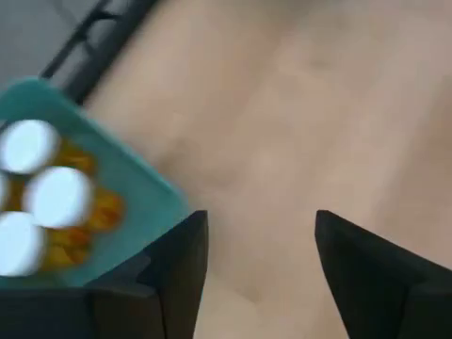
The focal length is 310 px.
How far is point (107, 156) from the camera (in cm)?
29.5
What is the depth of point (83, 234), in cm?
25.4
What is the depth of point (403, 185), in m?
0.242
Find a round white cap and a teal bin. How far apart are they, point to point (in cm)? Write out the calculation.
Round white cap: pixel (10, 250), depth ≈ 20.8 cm
Teal bin: pixel (31, 100), depth ≈ 25.1 cm
Gap across the image ≈ 11.5 cm
Depth gap = 25.1 - 20.8 = 4.3 cm
Straight-line distance = √(gap across the image² + depth gap²) = √(11.5² + 4.3²) = 12.3 cm
